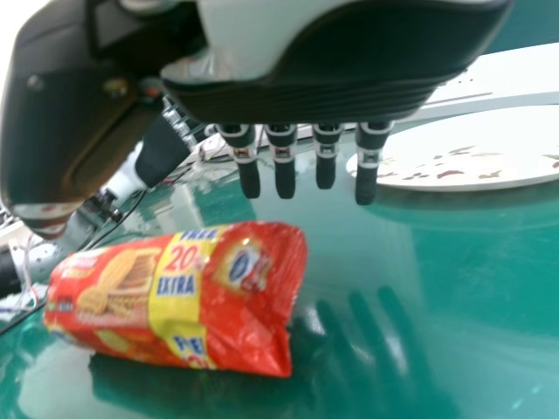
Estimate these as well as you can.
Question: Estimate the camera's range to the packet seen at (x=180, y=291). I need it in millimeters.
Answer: Maybe 117 millimeters.

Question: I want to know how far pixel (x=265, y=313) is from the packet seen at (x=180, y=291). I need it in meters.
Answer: About 0.033 meters apart.

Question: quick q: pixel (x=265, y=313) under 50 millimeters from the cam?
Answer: no

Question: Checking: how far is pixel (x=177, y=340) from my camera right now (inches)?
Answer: Close to 4.5 inches.

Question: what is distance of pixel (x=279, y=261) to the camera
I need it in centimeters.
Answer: It's 13.8 centimeters away.

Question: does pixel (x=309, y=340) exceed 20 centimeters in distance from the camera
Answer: no

